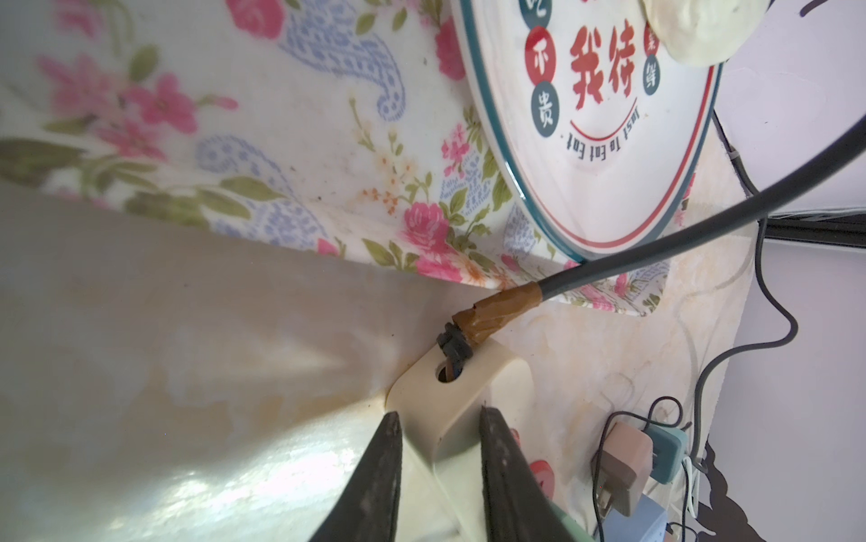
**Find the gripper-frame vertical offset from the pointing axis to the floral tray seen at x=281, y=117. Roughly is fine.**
up by 8 centimetres

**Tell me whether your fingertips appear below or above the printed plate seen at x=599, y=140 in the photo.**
below

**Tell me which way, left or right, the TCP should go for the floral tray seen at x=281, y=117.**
left

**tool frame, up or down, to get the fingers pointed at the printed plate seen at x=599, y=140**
up

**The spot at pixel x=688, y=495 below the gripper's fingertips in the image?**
yes

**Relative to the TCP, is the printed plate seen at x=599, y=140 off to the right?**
yes

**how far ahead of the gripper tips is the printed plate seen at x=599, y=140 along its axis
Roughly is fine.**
~9 centimetres

